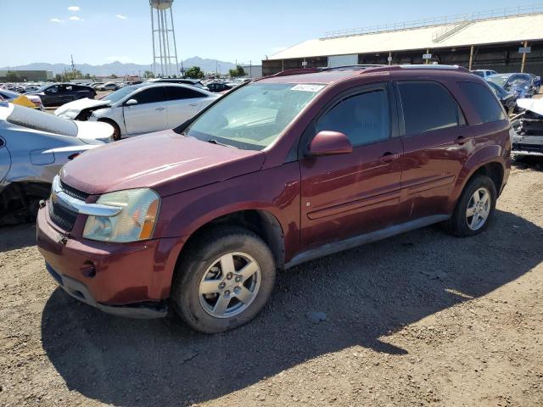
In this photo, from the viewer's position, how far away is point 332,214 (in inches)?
133

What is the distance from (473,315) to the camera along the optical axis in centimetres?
328

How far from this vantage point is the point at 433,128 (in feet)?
13.3

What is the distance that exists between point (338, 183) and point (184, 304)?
1488mm

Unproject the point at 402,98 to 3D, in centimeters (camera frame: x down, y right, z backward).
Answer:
(-96, 120, -387)

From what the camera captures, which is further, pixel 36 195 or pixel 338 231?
pixel 36 195

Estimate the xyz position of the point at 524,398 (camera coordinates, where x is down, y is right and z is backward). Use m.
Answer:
(1.15, 1.48, -2.46)

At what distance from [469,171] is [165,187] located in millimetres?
3232

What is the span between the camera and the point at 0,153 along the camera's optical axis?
457 centimetres

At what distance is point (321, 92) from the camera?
3383 mm

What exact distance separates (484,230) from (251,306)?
3.23 meters

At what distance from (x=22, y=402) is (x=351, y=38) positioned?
71.6 meters

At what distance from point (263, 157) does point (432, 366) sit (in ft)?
5.88

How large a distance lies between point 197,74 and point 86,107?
2414 inches

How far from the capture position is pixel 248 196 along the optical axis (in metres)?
2.89

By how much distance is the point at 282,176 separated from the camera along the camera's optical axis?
3.05 metres

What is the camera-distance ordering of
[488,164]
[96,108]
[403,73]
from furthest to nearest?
[96,108] > [488,164] > [403,73]

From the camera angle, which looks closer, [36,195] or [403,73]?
[403,73]

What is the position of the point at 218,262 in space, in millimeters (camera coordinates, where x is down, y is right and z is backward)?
(406, -365, -2898)

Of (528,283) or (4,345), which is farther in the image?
(528,283)

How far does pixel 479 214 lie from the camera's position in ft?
15.7

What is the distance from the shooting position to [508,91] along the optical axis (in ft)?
55.4

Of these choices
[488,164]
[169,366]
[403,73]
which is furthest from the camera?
[488,164]
